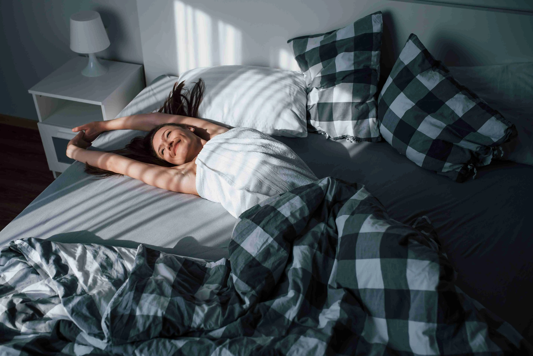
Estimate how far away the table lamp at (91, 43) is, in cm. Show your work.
Endpoints: (89, 10), (89, 77)
True size ≈ 33.8 cm
Size in the image = 77 − 10 = 67 px
Focal length ≈ 390 px
Distance = focal length × true size ÷ size in the image = 390 × 33.8 ÷ 67 = 196.7 cm
